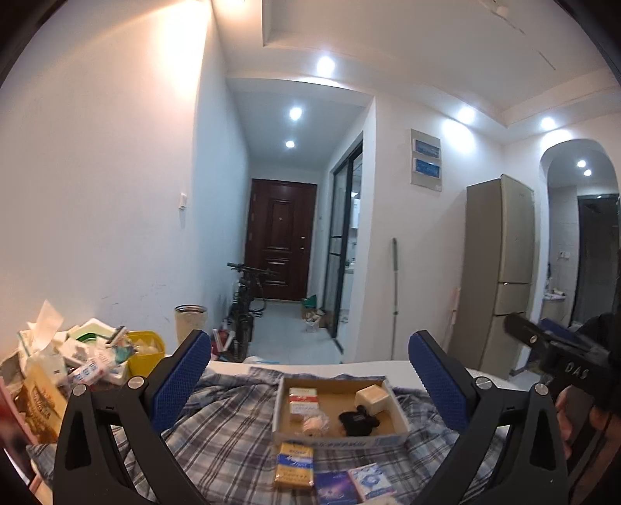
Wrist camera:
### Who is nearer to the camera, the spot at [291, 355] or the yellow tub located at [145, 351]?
The yellow tub located at [145, 351]

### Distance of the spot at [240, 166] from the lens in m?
2.9 m

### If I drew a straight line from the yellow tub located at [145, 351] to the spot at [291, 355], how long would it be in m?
2.0 m

